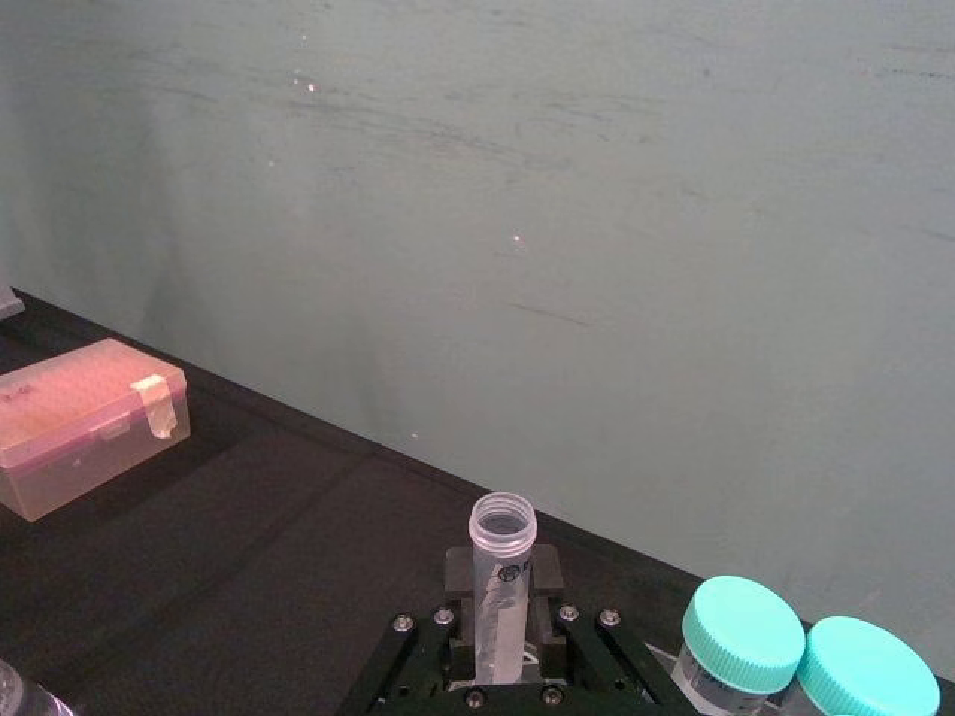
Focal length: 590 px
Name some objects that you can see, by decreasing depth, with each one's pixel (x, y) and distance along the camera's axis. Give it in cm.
pink plastic box: [70, 422], 34.1 cm
clear plastic bottle: [743, 645], 17.2 cm
clear plastic bottle: [849, 664], 16.9 cm
clear plastic bottle: [502, 525], 14.1 cm

